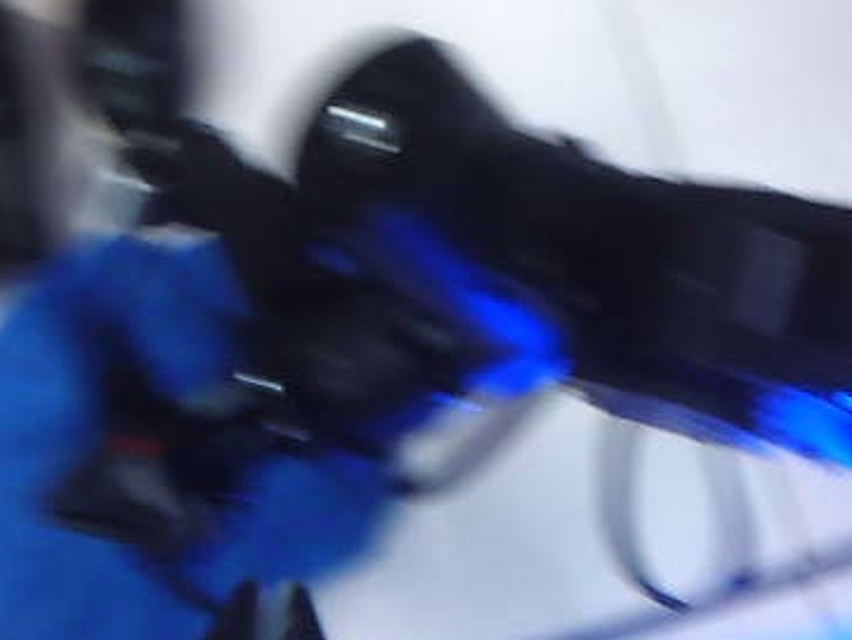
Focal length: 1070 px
Operator: Along the gripper's forward direction, how far do the fingertips have left to the black mouse at pixel (140, 12)?
Robot: 40.1 centimetres
Operator: The black mouse at pixel (140, 12), left or right of the fingertips, and how much?
Robot: left by 10.3 centimetres
